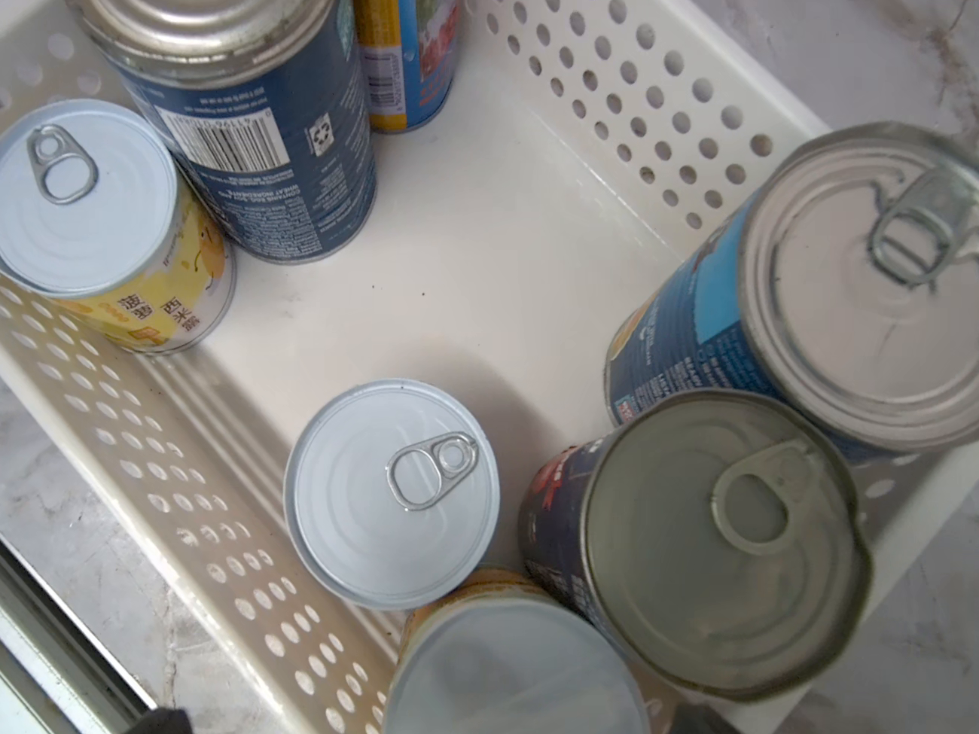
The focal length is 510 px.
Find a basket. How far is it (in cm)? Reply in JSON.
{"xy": [607, 131], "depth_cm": 23.8}
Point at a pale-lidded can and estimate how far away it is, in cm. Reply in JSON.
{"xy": [89, 218], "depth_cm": 18.8}
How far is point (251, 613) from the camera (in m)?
0.167
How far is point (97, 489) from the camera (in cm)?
15.5
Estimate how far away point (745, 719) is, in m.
0.147
